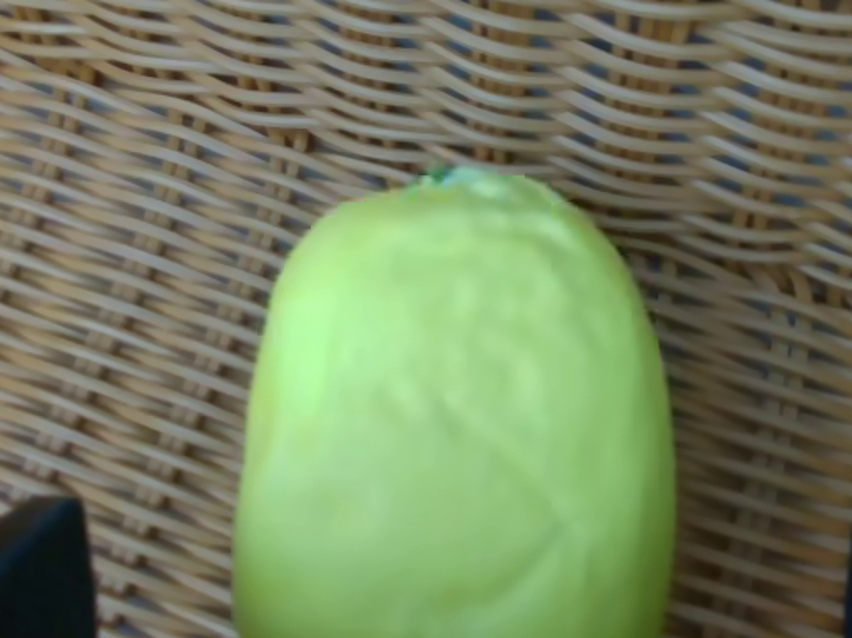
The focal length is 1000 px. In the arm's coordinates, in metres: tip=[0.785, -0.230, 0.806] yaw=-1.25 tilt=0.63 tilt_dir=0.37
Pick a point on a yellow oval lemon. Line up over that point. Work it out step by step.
Yellow oval lemon: at (458, 451)
Spot straight below the gripper: (482, 546)
Error right in the image ~ -0.003 m
Error up in the image ~ 0.011 m
Image right, in the arm's axes = (cos(yaw), sin(yaw)) = (cos(-1.25), sin(-1.25)) = (0.315, -0.949)
Image up, in the arm's axes = (-sin(yaw), cos(yaw)) = (0.949, 0.315)
Move = error right * image right + error up * image up = -0.003 * (0.315, -0.949) + 0.011 * (0.949, 0.315) = (0.009, 0.006) m
Target = tip + move = (0.785, -0.230) + (0.009, 0.006) = (0.794, -0.224) m
Distance to move = sqrt(0.009**2 + 0.006**2) = 0.011 m
Lined up before moving (within 0.02 m)? 0.011 < 0.02, so yes
